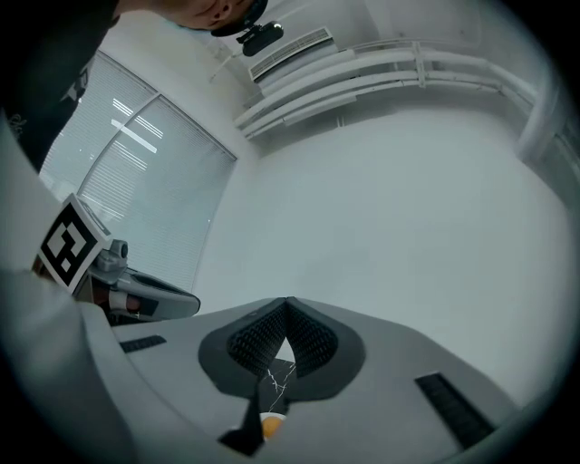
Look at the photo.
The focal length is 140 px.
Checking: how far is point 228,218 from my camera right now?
132.1 cm.

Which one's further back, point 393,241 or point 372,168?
Point 372,168.

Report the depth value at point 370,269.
63.4 cm.

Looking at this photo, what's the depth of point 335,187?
94.0 cm.

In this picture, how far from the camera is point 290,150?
145.1 cm.

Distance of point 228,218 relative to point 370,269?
128.3 cm.

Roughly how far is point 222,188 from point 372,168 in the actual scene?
137.9 cm.

